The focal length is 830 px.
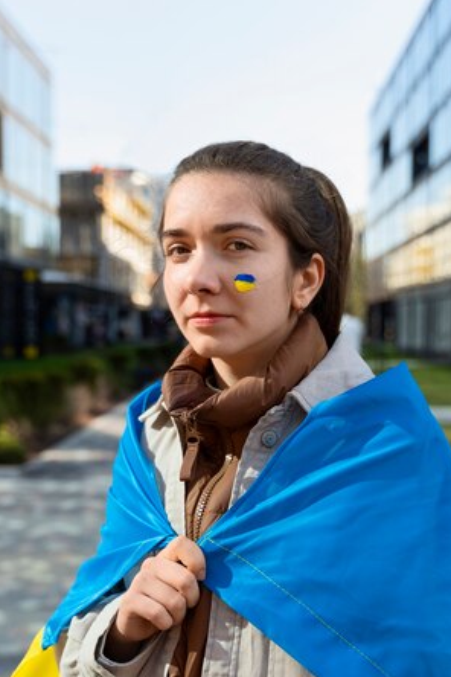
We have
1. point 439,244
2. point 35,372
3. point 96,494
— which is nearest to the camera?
point 96,494

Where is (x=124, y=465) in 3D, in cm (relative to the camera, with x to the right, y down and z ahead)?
(-21, 27, 173)

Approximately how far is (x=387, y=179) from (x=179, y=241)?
58.1 metres

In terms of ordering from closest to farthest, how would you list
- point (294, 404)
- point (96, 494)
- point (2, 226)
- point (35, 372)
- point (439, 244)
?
1. point (294, 404)
2. point (96, 494)
3. point (35, 372)
4. point (2, 226)
5. point (439, 244)

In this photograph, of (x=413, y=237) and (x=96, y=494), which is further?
(x=413, y=237)

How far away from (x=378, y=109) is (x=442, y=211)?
22.3m

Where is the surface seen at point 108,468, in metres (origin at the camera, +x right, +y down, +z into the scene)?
(-1.55, 1.74, 11.08)

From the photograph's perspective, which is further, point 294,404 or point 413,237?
point 413,237

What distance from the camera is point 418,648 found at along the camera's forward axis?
4.39ft

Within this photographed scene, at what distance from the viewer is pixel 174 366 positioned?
1625mm

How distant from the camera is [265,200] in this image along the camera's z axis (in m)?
1.47

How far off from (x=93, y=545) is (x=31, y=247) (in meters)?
34.3

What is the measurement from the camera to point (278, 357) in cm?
151

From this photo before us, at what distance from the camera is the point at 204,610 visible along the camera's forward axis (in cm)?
147

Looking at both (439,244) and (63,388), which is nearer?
(63,388)

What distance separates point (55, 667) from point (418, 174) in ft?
159

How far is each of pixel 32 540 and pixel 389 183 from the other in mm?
52808

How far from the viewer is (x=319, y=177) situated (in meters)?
1.61

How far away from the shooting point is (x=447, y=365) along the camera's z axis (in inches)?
1574

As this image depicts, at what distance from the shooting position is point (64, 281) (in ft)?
124

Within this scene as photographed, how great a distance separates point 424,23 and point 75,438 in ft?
121

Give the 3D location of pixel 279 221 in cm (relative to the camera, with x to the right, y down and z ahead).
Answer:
(10, -21, 149)

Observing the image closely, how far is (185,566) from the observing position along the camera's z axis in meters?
1.43
